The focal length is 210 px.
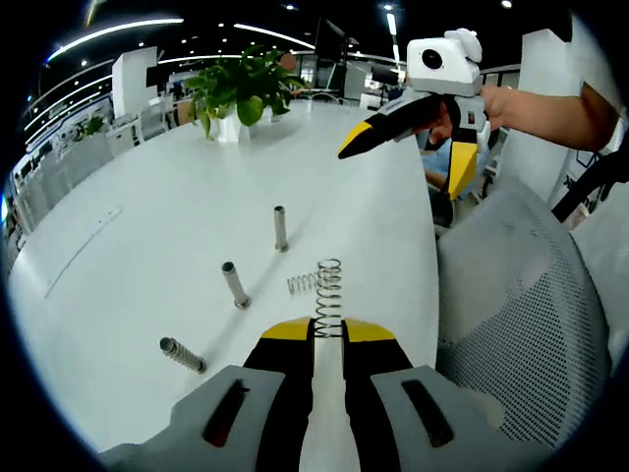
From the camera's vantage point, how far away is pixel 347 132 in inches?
29.41

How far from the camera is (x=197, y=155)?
48.6cm

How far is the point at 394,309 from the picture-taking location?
0.673 ft

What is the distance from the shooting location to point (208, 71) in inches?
16.87

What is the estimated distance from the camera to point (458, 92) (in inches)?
5.56

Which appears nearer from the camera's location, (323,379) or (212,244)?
(323,379)

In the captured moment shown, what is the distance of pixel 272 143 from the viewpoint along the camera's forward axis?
57.3 centimetres

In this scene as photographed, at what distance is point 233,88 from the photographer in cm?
41.4

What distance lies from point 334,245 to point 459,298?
0.180 metres

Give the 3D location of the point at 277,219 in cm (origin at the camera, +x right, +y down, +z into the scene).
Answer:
(-4.9, -1.2, 22.4)

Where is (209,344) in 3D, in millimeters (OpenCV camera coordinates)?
(-106, 107, 153)

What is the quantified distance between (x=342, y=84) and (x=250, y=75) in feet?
4.825

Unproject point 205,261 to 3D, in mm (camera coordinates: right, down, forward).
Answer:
(-144, 37, 228)

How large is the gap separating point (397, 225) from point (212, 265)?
275mm

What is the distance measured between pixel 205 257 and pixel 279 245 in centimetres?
9.8

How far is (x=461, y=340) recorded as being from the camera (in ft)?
0.548

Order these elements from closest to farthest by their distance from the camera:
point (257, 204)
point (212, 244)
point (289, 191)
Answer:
point (212, 244), point (257, 204), point (289, 191)

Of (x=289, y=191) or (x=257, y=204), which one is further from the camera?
(x=289, y=191)

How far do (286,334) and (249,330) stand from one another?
0.110 meters

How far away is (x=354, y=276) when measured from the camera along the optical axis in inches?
9.30

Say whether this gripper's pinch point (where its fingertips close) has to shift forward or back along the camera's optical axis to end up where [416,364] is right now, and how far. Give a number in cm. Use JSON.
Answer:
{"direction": "forward", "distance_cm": 4.1}

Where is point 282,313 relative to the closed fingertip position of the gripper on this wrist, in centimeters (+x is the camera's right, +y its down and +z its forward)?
(-4.3, 2.3, 7.7)

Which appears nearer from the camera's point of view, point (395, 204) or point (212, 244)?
point (212, 244)

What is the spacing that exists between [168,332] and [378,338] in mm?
202

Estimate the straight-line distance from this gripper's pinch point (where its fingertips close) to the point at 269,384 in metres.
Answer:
0.066

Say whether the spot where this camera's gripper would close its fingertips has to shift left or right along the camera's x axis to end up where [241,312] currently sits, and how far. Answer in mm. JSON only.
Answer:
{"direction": "left", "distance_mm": 85}

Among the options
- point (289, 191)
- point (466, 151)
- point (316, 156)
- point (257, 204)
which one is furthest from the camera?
point (316, 156)
